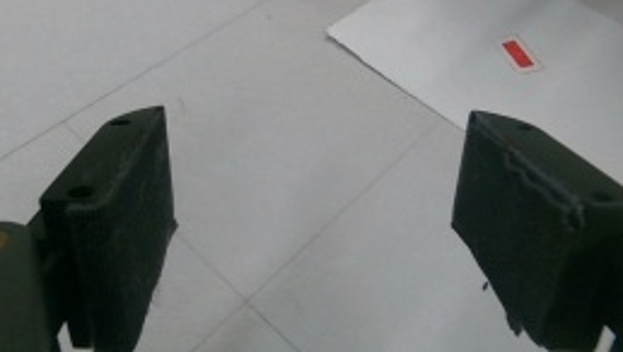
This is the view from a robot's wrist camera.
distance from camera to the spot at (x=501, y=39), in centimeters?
22.9 centimeters from the camera.
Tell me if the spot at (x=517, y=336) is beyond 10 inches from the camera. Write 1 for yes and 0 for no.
0
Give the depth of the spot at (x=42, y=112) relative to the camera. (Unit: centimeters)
It's about 17.9 centimeters away.
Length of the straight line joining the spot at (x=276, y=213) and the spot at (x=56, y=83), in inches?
That's roughly 3.8 inches.
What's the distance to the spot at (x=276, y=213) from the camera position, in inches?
Estimated at 6.6 inches.
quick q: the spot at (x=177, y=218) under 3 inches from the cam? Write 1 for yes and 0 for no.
0
